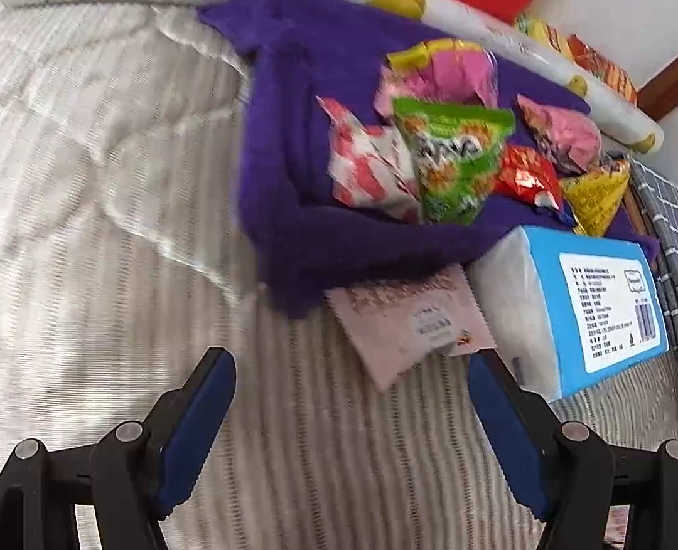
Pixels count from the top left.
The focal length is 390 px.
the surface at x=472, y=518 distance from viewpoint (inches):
6.5
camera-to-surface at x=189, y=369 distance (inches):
5.9
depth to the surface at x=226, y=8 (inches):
8.6
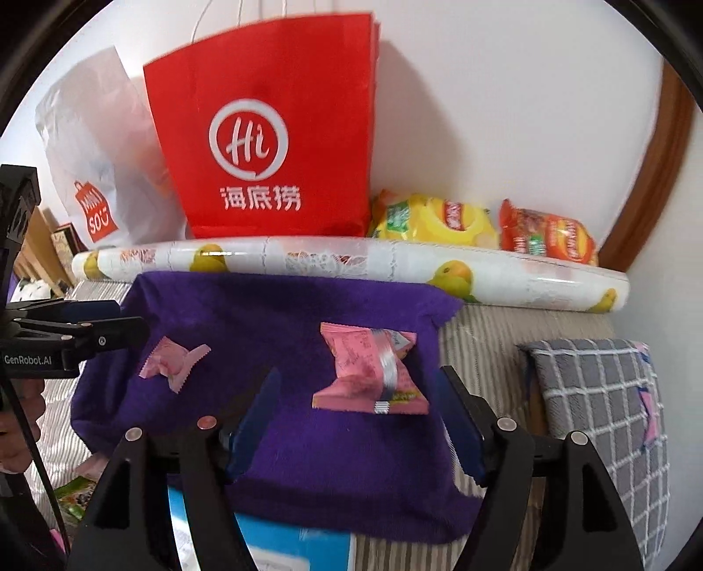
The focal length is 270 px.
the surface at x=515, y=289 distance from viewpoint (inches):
9.8
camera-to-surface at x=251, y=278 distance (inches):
10.0
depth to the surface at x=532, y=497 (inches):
5.8
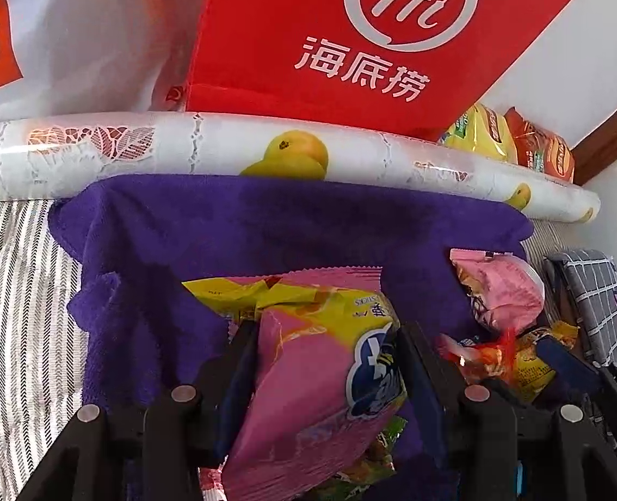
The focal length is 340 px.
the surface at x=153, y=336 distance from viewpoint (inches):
5.7
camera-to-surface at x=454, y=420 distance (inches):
2.6
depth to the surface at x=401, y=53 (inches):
7.3
